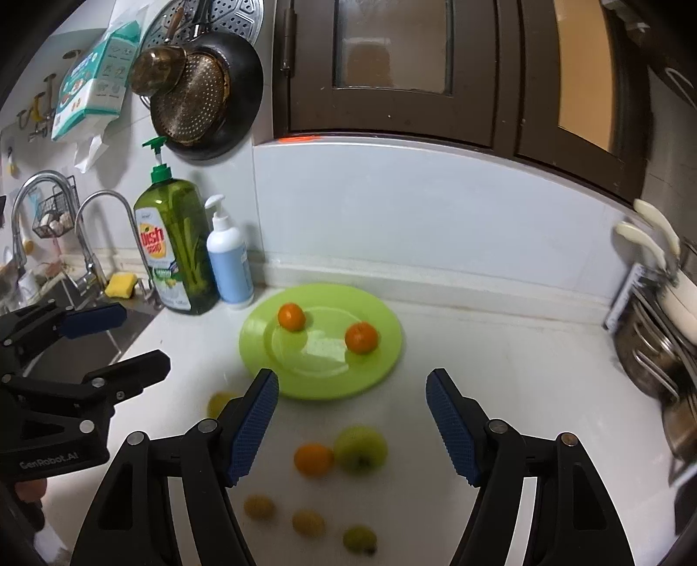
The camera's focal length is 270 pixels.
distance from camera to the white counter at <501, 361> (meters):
0.345
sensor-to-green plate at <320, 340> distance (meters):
0.369
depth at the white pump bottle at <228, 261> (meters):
0.366
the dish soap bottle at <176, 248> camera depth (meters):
0.328
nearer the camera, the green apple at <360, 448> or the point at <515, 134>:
green apple at <360, 448>
